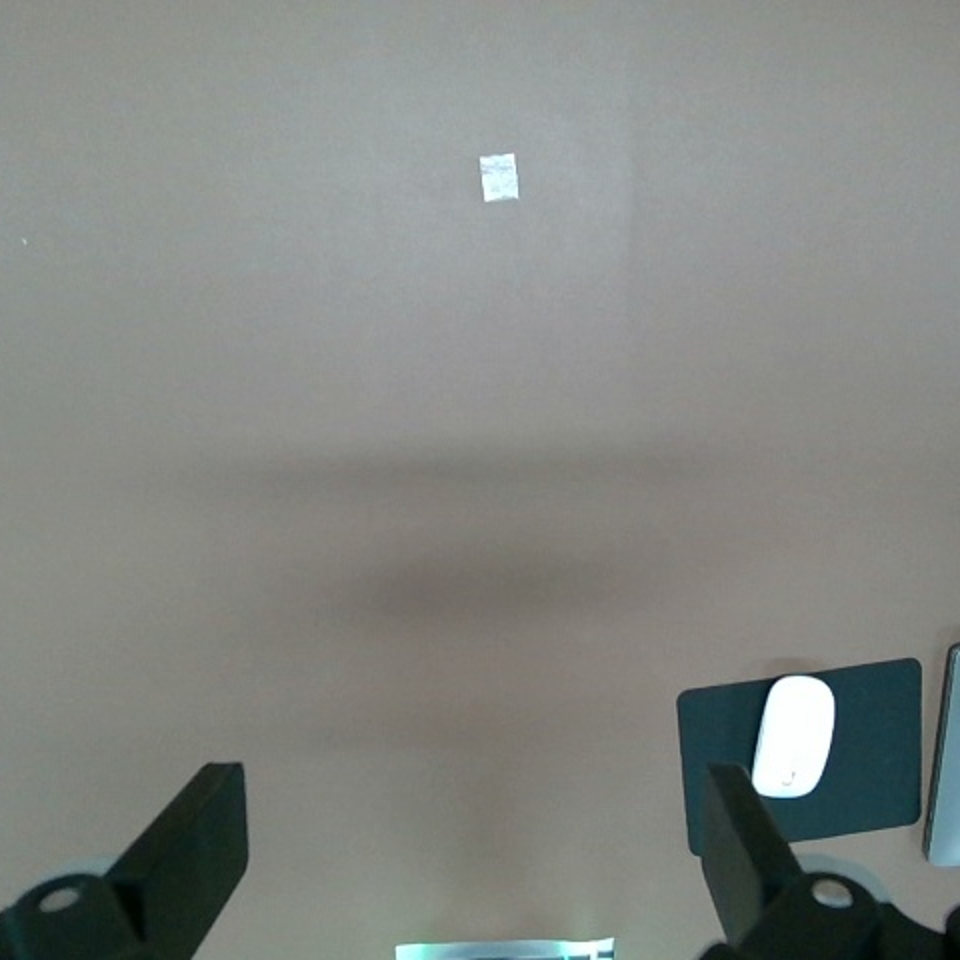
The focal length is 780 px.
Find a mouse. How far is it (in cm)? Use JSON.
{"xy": [795, 735], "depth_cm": 63.5}
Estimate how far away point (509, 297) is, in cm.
55.5
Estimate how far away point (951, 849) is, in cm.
67.5
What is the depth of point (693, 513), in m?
0.600
